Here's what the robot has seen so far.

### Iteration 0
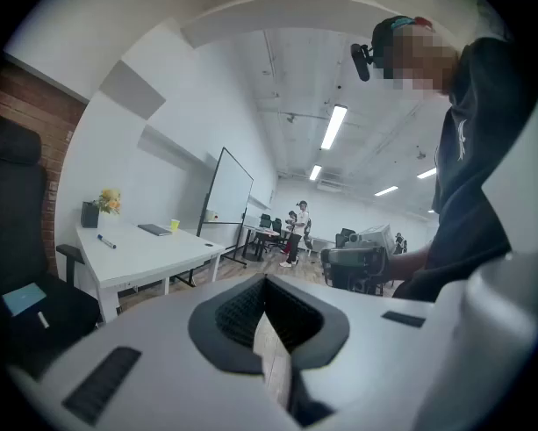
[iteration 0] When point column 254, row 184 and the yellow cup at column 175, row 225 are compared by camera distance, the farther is point column 254, row 184.
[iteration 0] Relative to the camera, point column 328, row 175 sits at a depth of 4.98 meters.

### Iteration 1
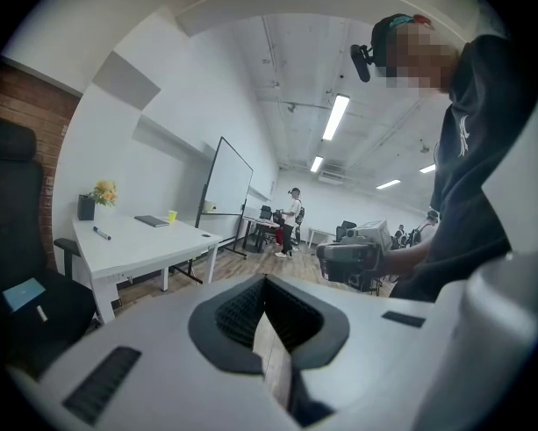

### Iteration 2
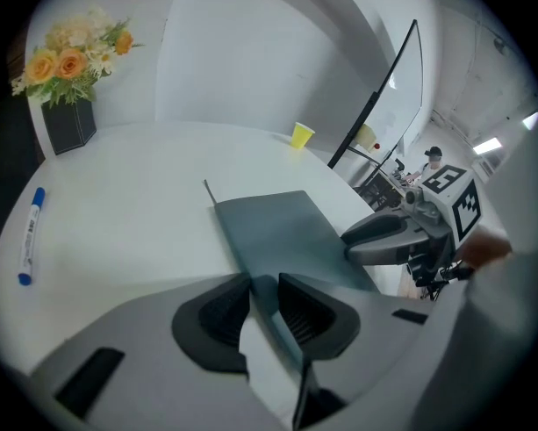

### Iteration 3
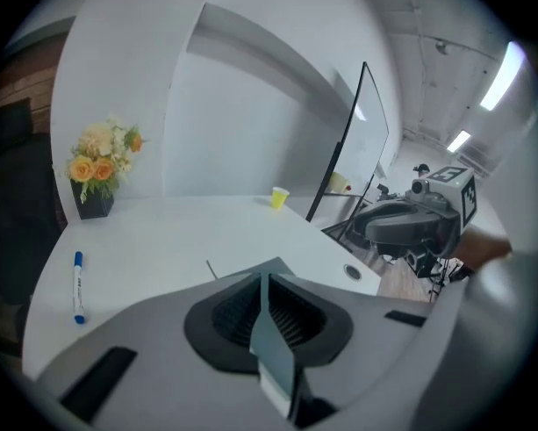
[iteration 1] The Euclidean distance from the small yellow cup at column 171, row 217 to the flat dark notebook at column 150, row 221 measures 0.21 meters.
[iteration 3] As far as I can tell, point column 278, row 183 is 0.96 meters from the camera.
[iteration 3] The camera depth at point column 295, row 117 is 0.72 meters.
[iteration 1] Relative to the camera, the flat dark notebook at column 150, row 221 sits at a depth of 0.73 meters.
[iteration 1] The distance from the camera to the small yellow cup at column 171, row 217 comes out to 0.94 meters.
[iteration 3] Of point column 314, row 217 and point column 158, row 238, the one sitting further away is point column 314, row 217.
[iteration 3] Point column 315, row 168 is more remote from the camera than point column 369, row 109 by 0.48 meters.
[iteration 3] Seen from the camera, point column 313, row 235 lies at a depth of 0.47 meters.
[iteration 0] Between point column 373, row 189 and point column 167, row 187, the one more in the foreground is point column 167, row 187.
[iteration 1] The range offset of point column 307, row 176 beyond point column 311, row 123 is 2.80 meters.
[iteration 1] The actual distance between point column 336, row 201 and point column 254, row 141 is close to 4.28 meters.
